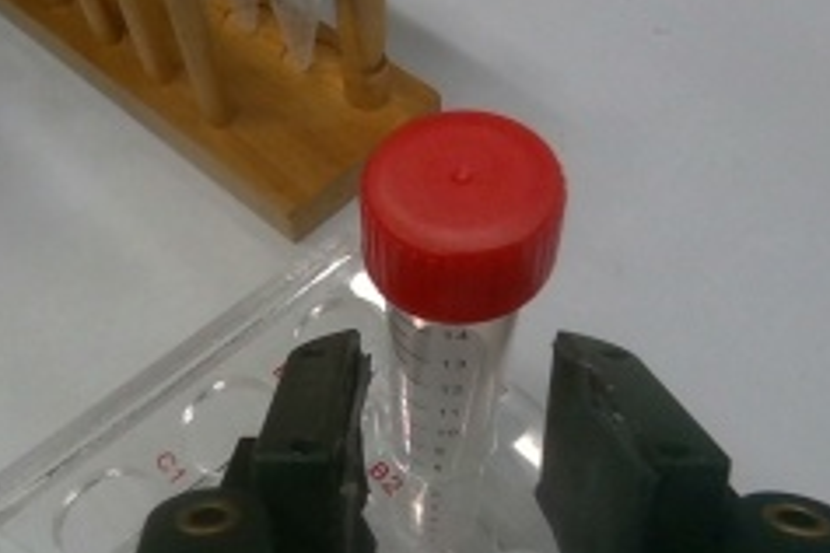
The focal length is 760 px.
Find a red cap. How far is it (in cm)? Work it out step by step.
Pixel: (460, 176)
Edges: (362, 218), (562, 218)
Size in the image = 562 − 362 = 200 px
Actual size ≈ 2.0 cm
Depth = focal length × actual size ÷ size in the image = 760 × 2.0 ÷ 200 = 7.6 cm
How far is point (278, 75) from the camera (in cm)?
25.0
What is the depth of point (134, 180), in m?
0.249
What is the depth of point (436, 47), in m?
0.279
